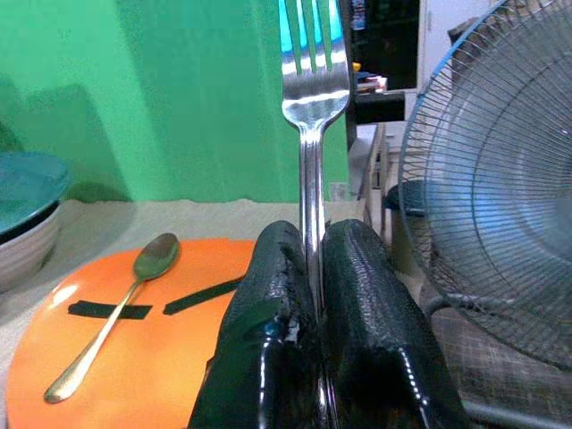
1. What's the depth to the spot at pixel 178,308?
297 millimeters
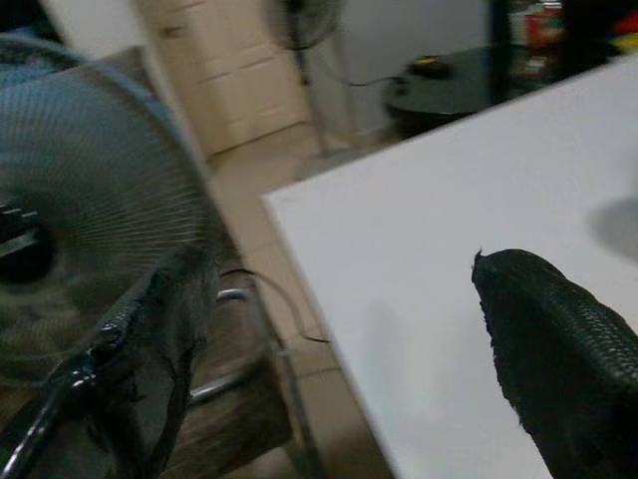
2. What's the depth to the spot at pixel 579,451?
65 millimeters
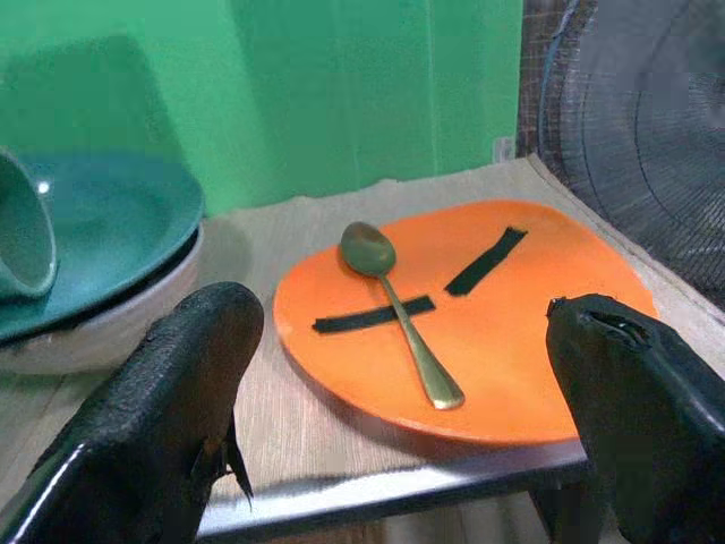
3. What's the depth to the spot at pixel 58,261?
274 millimeters
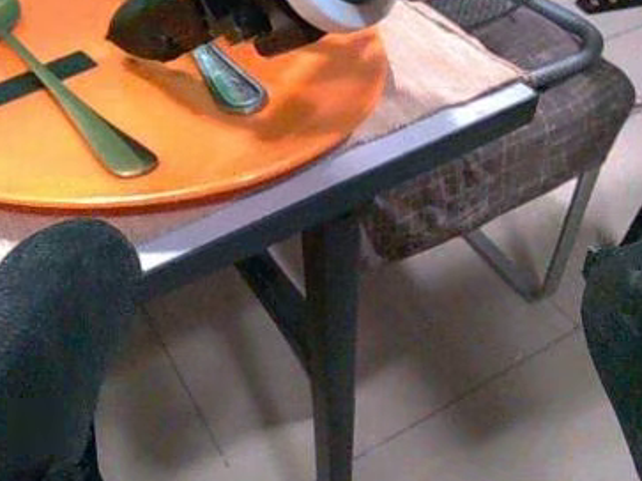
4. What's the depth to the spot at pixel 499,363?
949 millimeters
